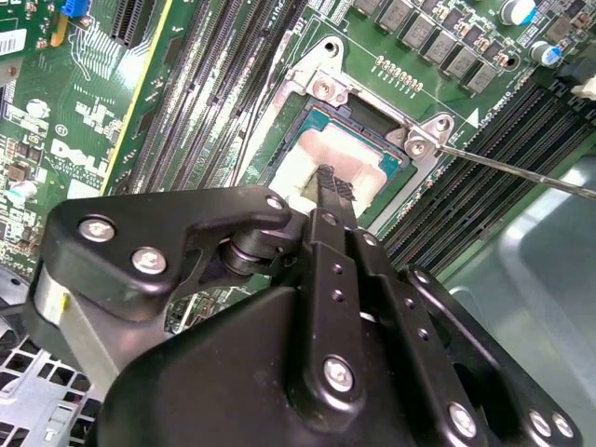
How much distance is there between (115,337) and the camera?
0.210ft

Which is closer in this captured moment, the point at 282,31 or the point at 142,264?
the point at 142,264

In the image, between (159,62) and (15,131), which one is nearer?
(159,62)

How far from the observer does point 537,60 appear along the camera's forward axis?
0.135 m

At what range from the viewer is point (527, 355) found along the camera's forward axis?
146 mm

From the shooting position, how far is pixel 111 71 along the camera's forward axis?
14.5 cm

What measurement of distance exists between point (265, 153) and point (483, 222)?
0.110 metres

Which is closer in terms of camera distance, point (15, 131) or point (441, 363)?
point (441, 363)

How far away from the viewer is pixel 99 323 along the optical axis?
2.56 inches

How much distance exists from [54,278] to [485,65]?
14.9cm

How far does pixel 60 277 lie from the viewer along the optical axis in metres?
0.067

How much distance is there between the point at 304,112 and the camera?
0.493ft

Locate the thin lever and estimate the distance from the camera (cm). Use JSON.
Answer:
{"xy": [521, 172], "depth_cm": 11.4}

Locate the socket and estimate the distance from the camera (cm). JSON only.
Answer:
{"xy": [317, 66], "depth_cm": 14.1}

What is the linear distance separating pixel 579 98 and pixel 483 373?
10.8 centimetres

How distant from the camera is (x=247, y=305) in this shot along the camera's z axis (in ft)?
0.251

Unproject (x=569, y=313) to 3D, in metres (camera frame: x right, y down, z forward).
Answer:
(0.105, 0.035, 0.140)

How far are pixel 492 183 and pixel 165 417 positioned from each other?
0.165 meters

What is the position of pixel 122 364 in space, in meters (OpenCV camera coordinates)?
(-0.029, 0.024, 0.060)
